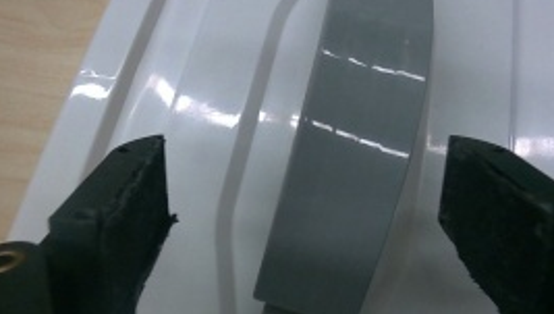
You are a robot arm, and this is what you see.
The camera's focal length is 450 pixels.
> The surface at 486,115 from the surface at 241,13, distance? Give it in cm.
Roughly 9.1 centimeters
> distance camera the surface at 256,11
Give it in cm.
Roughly 16.4 centimeters
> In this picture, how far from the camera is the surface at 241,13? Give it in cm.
Roughly 16.5 centimeters
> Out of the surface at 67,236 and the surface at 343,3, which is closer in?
The surface at 67,236
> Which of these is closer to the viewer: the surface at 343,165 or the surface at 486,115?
The surface at 343,165
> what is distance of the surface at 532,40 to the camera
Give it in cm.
Roughly 14.9 centimeters
